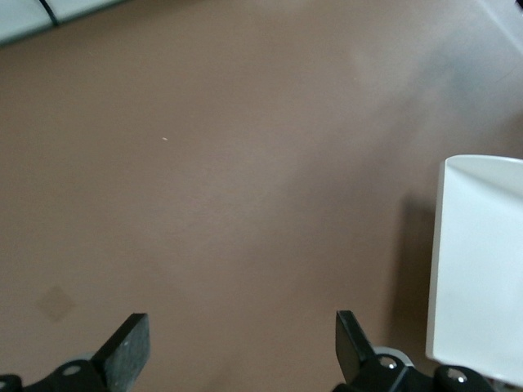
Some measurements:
left/right shift for the drawer located at x=482, y=262 - right 29.6 cm
remaining TCP advance to the drawer located at x=482, y=262 - 24.5 cm
